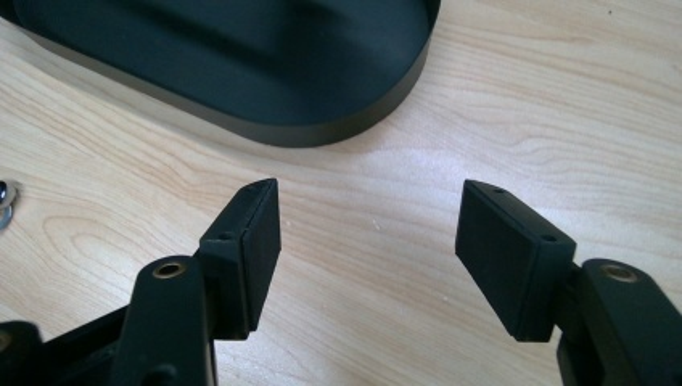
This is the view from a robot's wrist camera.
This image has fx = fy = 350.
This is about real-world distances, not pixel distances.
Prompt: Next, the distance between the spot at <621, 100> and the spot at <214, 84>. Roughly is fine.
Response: ~231 mm

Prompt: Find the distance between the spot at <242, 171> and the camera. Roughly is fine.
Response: ~196 mm

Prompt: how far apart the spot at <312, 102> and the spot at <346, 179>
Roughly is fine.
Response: ~51 mm

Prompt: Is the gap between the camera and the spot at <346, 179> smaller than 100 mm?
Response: no

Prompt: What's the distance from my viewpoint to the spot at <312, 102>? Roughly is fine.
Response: ~202 mm

